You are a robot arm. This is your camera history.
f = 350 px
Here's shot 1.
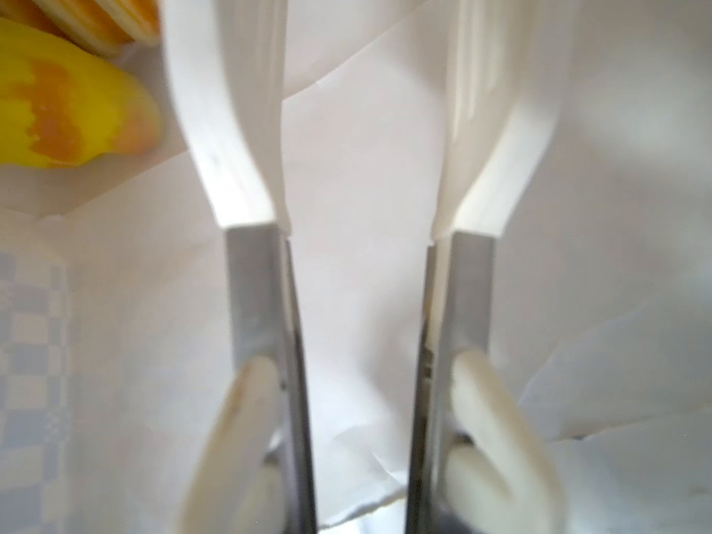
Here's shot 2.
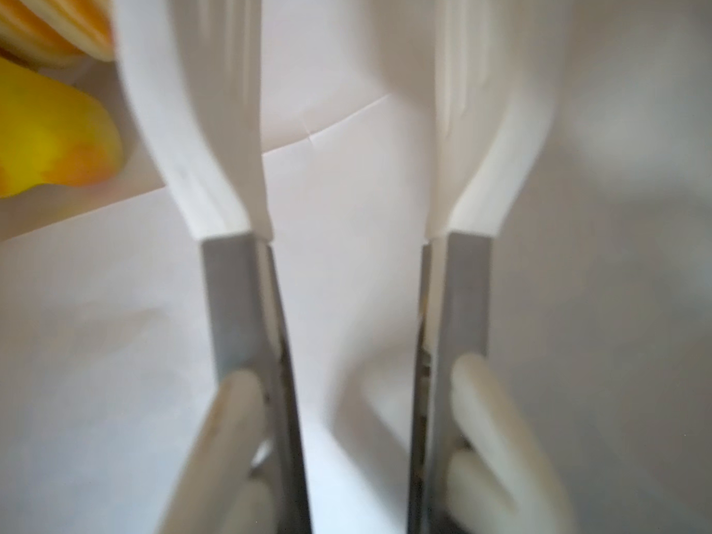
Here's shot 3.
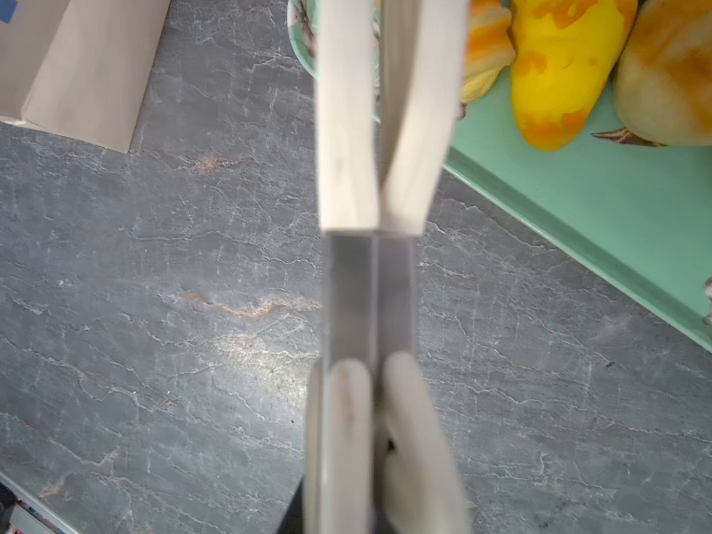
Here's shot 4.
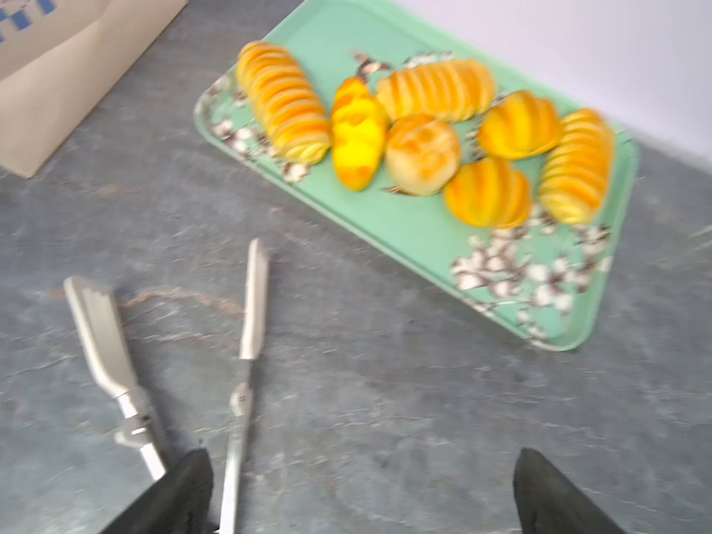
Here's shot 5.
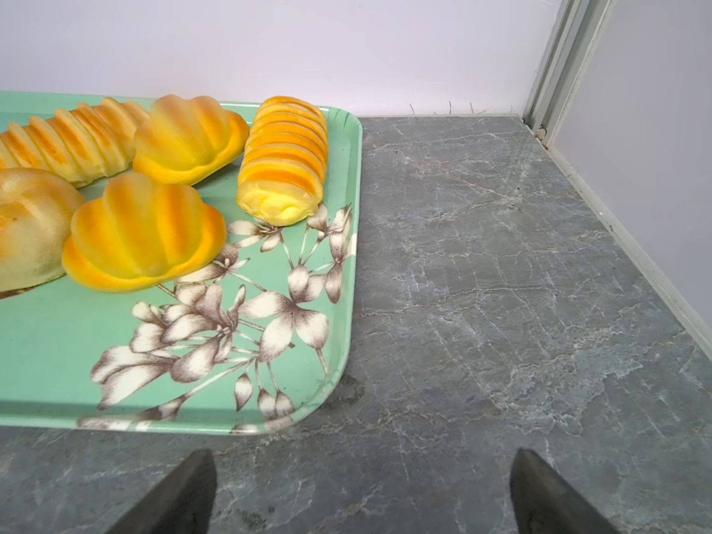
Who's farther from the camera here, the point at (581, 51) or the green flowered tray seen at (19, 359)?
The point at (581, 51).
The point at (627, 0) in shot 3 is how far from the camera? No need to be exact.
18 cm.
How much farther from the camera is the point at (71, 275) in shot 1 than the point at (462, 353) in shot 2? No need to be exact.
15 cm.
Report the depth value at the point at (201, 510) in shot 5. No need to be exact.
9 cm.
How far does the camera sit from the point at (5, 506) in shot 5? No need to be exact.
15 cm.
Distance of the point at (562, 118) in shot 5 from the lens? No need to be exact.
41 cm.
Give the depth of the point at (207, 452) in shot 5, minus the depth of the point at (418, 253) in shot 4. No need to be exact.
-26 cm.
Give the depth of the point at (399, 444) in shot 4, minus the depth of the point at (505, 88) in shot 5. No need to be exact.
-14 cm.
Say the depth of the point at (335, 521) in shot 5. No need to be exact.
15 cm.
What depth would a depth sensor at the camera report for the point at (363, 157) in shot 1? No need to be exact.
15 cm.
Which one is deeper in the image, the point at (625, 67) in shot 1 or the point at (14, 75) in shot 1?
The point at (14, 75) in shot 1.
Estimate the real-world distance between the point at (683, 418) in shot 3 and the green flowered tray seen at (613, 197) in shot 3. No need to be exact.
14 cm.
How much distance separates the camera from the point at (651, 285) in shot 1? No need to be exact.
12 cm.
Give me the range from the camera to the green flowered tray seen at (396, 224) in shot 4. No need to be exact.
36 cm.
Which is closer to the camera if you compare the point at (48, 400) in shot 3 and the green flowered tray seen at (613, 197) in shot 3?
The green flowered tray seen at (613, 197) in shot 3.
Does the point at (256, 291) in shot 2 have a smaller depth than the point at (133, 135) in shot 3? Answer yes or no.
Yes.
